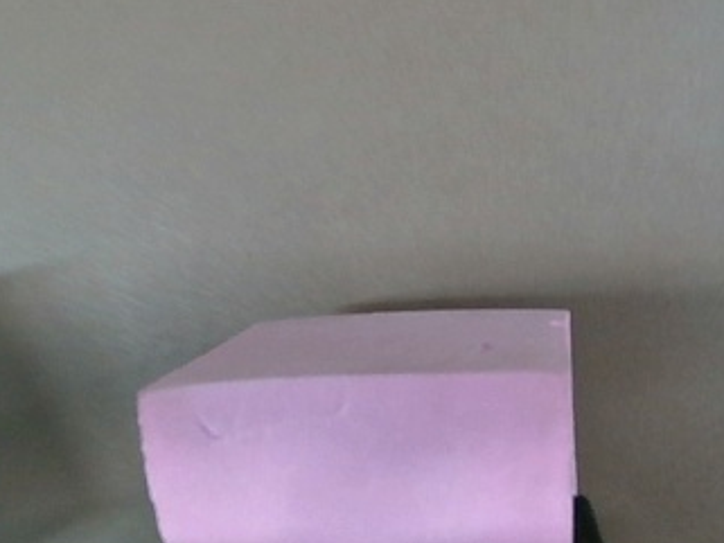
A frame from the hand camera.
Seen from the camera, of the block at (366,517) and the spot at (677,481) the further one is the spot at (677,481).
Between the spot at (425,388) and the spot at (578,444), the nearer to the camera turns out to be the spot at (425,388).
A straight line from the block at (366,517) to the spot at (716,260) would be 99 mm long.
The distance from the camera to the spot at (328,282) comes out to 205 mm.
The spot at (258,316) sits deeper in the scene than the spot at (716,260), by 30 mm.
